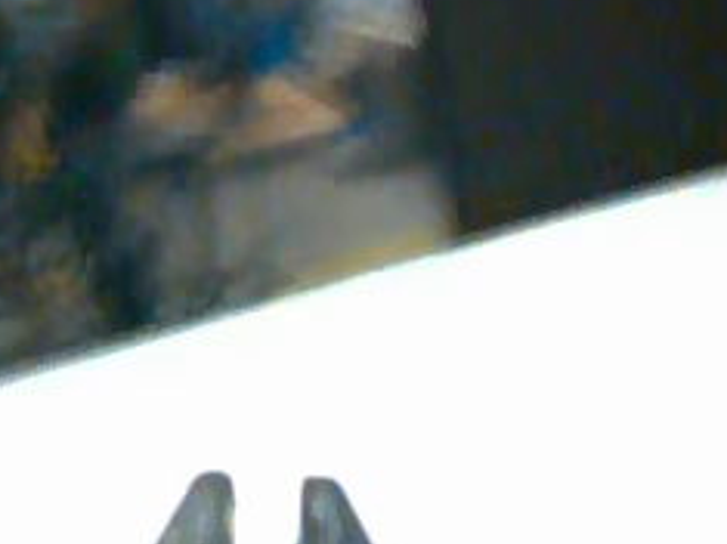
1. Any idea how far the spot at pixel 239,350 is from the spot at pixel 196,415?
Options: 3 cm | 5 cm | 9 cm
5 cm
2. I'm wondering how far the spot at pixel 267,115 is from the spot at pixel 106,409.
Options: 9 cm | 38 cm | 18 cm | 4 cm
18 cm
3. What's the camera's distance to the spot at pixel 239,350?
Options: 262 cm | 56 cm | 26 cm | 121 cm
56 cm
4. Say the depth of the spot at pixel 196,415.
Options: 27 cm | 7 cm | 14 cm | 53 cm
53 cm
